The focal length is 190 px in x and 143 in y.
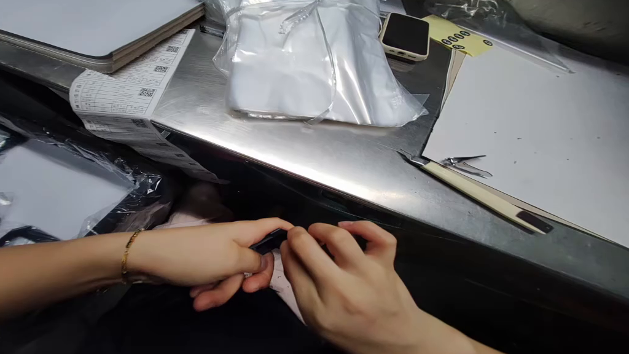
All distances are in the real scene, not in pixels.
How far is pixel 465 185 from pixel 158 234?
11.23 inches

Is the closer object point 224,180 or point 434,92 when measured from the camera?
point 434,92

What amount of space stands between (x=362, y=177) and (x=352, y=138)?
0.06 metres

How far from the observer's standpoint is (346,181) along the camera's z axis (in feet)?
0.69

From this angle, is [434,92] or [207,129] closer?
[207,129]

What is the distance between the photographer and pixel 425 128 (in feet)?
0.91

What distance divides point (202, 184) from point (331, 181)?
16.01 inches

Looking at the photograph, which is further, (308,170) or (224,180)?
(224,180)

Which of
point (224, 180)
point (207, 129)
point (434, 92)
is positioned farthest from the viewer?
point (224, 180)

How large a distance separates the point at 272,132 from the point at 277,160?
45 mm

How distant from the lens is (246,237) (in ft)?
0.43

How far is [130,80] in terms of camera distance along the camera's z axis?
5.87 inches

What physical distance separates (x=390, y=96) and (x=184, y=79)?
244 mm

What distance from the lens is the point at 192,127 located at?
0.542 ft

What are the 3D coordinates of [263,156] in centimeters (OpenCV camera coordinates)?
(-4.8, -2.6, 18.4)

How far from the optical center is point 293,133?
209 millimetres

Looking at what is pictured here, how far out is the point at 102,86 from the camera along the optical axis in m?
0.14

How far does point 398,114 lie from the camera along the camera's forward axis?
24.7 centimetres

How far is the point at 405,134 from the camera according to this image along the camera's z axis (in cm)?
26.4

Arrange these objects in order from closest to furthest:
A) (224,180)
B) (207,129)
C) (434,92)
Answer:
(207,129) < (434,92) < (224,180)

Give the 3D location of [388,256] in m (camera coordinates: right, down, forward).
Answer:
(0.039, 0.059, 0.137)

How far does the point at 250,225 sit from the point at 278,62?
0.24 meters

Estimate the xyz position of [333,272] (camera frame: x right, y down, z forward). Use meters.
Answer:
(0.008, 0.068, 0.122)
